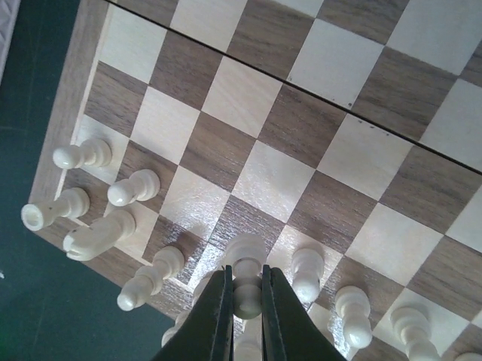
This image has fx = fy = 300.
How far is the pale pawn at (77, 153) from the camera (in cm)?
14.7
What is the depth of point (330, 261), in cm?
14.0
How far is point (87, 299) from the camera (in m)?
0.215
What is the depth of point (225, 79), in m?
0.136
